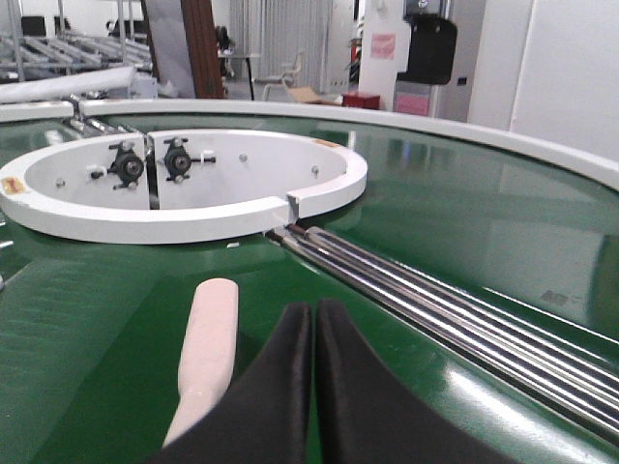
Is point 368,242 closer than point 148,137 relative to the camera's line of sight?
Yes

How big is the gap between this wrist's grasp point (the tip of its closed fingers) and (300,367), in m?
0.030

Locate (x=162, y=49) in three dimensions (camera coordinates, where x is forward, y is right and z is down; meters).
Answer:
(2.230, -0.688, -0.764)

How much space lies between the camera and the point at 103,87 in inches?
73.39

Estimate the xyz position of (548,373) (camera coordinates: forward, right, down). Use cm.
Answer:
(42.1, 20.6, 13.8)

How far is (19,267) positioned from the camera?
560 mm

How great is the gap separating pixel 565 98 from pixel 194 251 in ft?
10.658

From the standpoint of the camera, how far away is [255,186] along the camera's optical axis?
3.823 ft

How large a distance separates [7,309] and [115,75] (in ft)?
5.256

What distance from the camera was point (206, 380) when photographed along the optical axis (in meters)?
0.308

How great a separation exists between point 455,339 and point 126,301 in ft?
1.095

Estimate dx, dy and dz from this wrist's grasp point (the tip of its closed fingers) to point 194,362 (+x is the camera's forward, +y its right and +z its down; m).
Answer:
(0.205, -0.079, 0.070)

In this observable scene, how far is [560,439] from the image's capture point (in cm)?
35.1

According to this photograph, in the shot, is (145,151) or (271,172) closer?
(145,151)

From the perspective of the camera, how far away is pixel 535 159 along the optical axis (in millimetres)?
1174

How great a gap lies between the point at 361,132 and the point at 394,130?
118mm

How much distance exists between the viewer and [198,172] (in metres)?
1.153

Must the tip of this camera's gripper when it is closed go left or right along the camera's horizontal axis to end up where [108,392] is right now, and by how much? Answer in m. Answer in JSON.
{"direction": "left", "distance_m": 0.158}

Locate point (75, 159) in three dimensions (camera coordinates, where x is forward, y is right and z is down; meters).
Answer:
(0.948, -0.462, -0.108)

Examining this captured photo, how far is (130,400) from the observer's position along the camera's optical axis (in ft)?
1.214

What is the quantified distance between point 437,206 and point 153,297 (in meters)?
0.511

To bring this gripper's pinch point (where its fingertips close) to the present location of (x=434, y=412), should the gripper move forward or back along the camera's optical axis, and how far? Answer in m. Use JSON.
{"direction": "back", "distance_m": 0.048}

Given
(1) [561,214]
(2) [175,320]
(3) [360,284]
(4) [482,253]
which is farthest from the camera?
(1) [561,214]

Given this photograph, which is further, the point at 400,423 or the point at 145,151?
the point at 145,151

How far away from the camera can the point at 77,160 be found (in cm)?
95.4

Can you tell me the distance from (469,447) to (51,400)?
1.282ft

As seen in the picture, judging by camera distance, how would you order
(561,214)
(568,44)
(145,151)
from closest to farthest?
(561,214) < (145,151) < (568,44)
